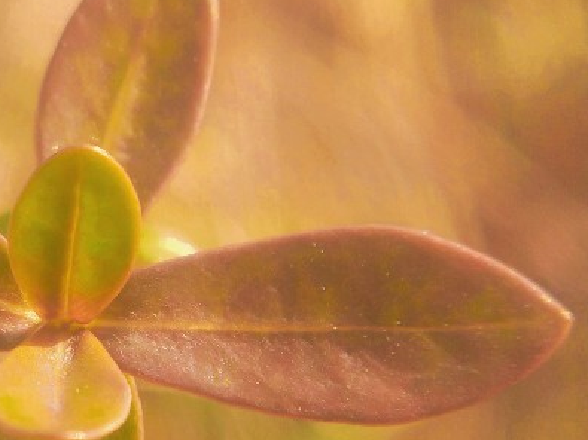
Could a parallel gripper set to 0.02 m close around the leaf located at (337, 326)?
A: No
B: Yes
Answer:
B
How long is it, the leaf located at (337, 326), in meters?
Answer:
0.020 m
distance from camera to the leaf pair located at (85, 281)?
A: 0.078 m
B: 0.038 m
Answer:
A
Camera distance of the leaf located at (337, 326)?
A: 0.076 m
B: 0.037 m
Answer:
A
For this image, determine the depth of the central bud.
A: 0.077 m
B: 0.113 m
Answer:
A
